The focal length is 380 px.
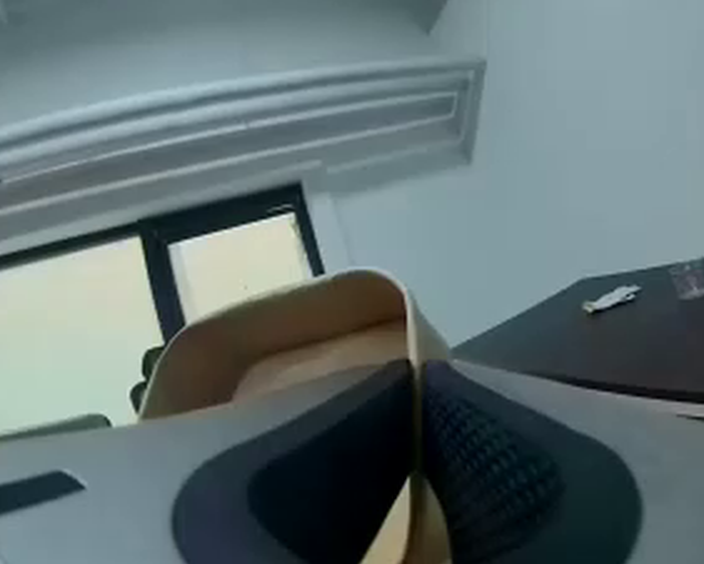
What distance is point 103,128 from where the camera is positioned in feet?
5.328

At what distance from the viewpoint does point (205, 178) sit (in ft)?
7.252

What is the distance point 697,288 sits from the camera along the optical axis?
0.900 metres

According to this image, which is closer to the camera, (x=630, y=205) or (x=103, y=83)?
(x=630, y=205)

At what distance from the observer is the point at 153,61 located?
2056 mm

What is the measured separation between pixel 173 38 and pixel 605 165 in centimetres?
272.0

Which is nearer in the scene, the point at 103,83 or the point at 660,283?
the point at 660,283

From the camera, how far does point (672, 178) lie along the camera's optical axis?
119.1 centimetres

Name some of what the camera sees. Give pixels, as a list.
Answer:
- container (263, 338)

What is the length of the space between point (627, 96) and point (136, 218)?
111.69 inches

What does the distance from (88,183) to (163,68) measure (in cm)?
84.9

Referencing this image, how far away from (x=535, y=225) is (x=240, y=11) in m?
2.488

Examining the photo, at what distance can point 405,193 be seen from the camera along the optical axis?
2476 mm

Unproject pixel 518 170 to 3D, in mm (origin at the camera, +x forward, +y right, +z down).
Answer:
(2102, 1016, -648)

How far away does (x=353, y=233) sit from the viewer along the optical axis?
2.377 m

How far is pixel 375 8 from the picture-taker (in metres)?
2.413

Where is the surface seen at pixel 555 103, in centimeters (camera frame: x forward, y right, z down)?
(162.6, 105.6, -88.6)

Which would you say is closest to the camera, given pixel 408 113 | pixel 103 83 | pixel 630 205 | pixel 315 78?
pixel 630 205
